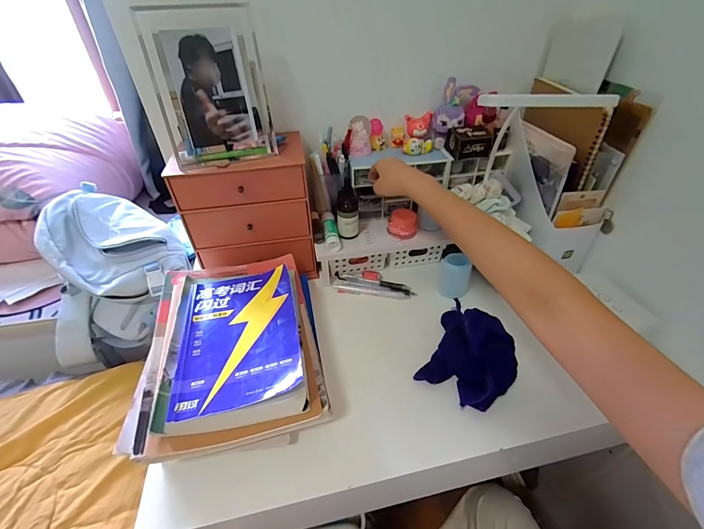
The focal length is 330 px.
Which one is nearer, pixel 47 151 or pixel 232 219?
pixel 232 219

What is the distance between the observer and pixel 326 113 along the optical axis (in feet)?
2.278

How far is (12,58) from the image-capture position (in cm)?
135.7

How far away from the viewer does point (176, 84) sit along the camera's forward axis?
0.454m

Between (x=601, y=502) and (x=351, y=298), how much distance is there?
2.014ft

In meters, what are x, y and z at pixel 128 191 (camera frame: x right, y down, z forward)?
(-0.697, -0.227, 1.035)

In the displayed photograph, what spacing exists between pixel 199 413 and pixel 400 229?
42.6cm

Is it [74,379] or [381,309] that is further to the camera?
[74,379]

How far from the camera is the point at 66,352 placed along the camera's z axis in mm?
718

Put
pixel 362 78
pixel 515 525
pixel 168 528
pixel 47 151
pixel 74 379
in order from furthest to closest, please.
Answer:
pixel 47 151
pixel 74 379
pixel 362 78
pixel 515 525
pixel 168 528

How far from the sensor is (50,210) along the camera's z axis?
689 millimetres

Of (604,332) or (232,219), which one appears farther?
(232,219)

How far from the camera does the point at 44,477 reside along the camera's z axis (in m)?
0.596

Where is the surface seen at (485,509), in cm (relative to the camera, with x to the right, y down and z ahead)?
(23.2, 42.3, 57.5)

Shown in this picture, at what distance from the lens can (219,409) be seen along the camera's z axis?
0.356m

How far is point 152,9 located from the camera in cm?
41.3

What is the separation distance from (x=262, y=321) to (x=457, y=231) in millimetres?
275

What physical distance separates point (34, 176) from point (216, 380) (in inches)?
32.83

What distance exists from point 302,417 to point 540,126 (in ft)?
1.982

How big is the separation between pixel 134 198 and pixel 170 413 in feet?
3.088

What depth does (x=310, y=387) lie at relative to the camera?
40.8cm

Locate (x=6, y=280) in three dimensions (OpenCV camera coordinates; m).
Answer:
(-0.854, 0.040, 0.822)

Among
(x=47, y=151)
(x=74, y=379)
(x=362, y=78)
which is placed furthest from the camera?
(x=47, y=151)
